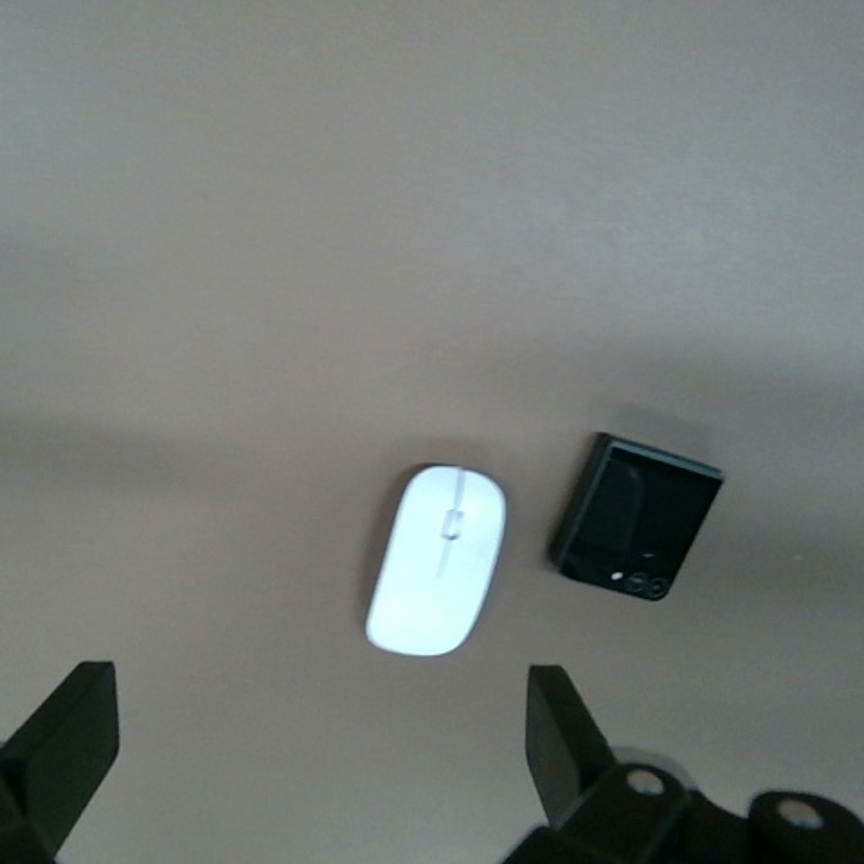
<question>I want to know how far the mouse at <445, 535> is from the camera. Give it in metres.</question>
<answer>0.36m</answer>
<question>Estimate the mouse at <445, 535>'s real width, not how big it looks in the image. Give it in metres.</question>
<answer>0.06m</answer>
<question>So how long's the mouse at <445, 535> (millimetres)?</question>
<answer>108mm</answer>
